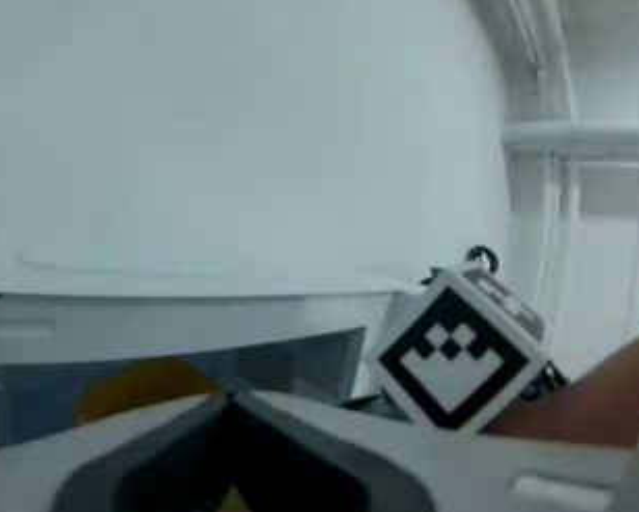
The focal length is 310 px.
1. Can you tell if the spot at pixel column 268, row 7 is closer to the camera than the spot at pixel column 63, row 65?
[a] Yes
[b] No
b
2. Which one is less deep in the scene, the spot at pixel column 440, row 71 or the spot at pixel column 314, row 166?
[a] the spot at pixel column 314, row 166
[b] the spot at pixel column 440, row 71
a
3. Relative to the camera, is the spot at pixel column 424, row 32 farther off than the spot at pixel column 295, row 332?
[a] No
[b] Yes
b
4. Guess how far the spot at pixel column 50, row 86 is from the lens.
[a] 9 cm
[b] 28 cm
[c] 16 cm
b
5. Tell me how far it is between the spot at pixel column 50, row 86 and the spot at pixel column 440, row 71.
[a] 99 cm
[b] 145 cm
b
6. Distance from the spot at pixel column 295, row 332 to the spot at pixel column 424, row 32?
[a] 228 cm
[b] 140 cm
b
